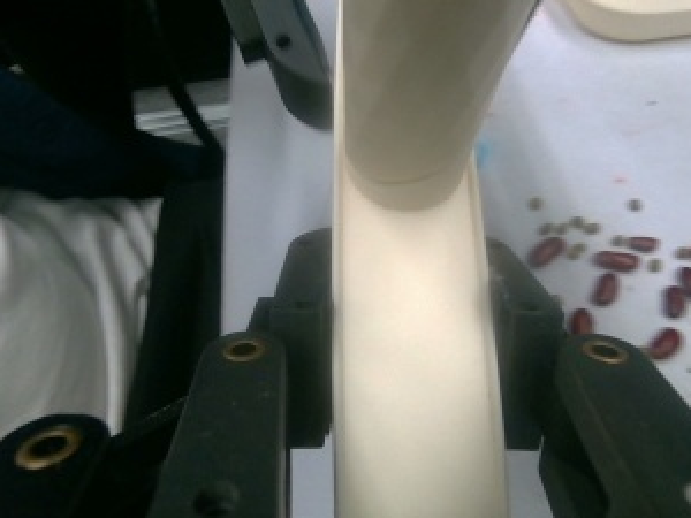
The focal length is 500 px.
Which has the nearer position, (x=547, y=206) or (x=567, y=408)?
(x=567, y=408)

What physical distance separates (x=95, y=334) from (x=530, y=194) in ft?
0.660

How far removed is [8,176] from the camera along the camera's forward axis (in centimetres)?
27.9

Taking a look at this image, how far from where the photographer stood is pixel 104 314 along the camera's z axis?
22.4 centimetres

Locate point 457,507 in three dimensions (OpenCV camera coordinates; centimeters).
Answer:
(1.6, 3.6, 7.2)

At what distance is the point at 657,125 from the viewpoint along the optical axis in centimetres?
24.6

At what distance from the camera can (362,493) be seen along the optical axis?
0.073m

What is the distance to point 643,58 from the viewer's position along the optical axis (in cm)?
27.8

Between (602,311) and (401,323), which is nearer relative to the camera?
(401,323)

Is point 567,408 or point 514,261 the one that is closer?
point 567,408

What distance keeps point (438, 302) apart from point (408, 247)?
0.039 ft

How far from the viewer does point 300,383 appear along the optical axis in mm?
80

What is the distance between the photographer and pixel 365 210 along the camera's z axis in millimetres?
96

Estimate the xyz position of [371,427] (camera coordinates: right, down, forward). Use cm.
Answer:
(0.4, 2.6, 7.7)

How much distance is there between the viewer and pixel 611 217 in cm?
21.4

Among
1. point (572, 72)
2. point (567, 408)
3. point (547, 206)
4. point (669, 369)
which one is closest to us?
point (567, 408)

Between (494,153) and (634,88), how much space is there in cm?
9.4

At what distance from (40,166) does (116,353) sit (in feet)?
0.453

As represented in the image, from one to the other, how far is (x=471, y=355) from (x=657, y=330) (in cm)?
13.8

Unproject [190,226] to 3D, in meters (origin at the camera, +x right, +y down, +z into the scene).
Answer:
(-0.089, -0.019, 0.289)

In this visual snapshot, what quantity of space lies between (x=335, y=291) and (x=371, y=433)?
25mm

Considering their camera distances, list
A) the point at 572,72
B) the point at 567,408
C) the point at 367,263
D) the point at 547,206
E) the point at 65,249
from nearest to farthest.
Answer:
the point at 567,408, the point at 367,263, the point at 547,206, the point at 65,249, the point at 572,72

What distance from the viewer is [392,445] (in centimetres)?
7.6
